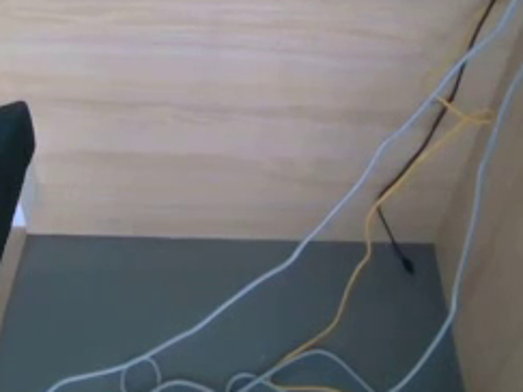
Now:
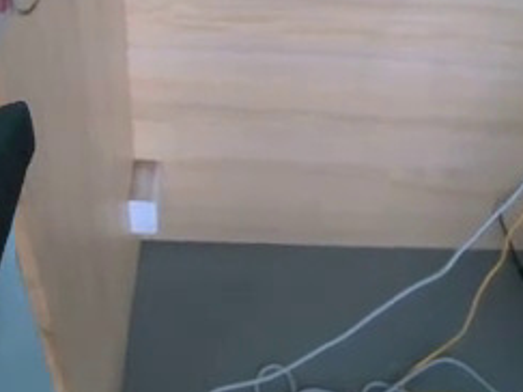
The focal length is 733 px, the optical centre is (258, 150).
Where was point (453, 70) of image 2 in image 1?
[300, 59]
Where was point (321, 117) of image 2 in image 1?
[178, 107]
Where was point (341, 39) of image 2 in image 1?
[181, 29]
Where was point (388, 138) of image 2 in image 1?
[250, 129]
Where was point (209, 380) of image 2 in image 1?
[75, 369]
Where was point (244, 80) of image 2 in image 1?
[94, 71]
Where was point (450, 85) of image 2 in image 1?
[301, 74]
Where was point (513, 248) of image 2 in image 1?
[394, 241]
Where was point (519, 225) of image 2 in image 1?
[401, 218]
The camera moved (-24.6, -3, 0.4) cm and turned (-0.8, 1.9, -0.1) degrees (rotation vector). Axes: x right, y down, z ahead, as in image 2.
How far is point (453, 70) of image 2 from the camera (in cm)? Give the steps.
In image 1: (300, 59)
Lens distortion: small
With the camera's turn undone = (300, 59) rotated by (0.8, -1.9, 0.1) degrees = (276, 49)
Parallax in x = 276 - 453 = -177 px
Pixels from centre = 276 - 258 = 18 px
Depth = (focal length * move right - pixels from centre * move ahead) / parallax = (733 * (-24.6) - 18 * 0.4) / (-177) = (-18031.8 - 7.2) / (-177) = -18039 / (-177) = 101.9 cm
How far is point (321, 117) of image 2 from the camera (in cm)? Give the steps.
In image 1: (178, 107)
Lens distortion: small
With the camera's turn undone = (178, 107) rotated by (0.8, -1.9, 0.1) degrees = (153, 96)
Parallax in x = 153 - 321 = -168 px
Pixels from centre = 153 - 258 = -105 px
Depth = (focal length * move right - pixels from centre * move ahead) / parallax = (733 * (-24.6) - (-105) * 0.4) / (-168) = (-18031.8 - (-42)) / (-168) = -17989.8 / (-168) = 107.1 cm
